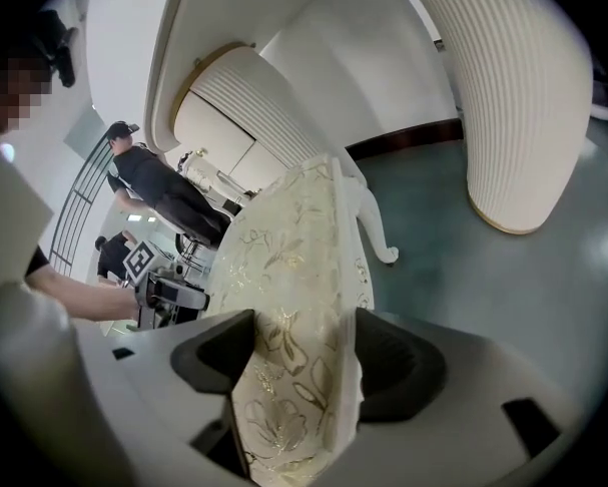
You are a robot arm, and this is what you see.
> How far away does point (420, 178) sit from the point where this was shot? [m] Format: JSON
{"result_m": 0.49}
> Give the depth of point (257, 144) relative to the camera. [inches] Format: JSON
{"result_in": 14}
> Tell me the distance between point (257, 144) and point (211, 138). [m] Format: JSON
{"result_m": 0.14}
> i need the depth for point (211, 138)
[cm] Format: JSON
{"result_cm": 33}
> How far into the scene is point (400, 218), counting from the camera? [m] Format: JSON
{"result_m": 0.51}
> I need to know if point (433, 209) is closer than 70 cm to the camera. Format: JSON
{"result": true}
